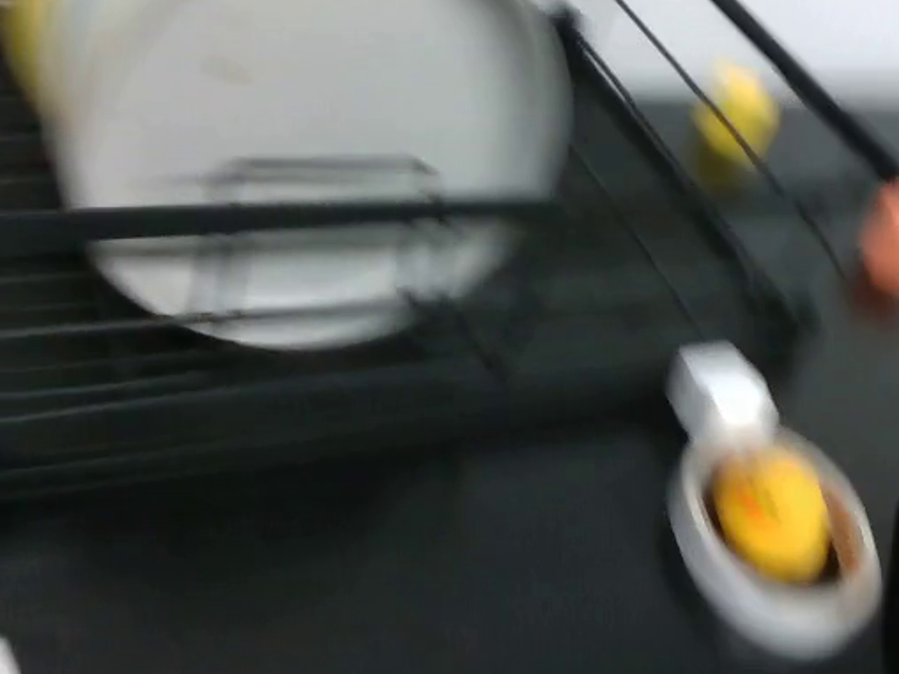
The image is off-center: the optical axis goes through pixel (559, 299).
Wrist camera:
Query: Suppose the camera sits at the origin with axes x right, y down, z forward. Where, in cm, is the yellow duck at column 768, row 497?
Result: (9.7, 9.2, 49.9)
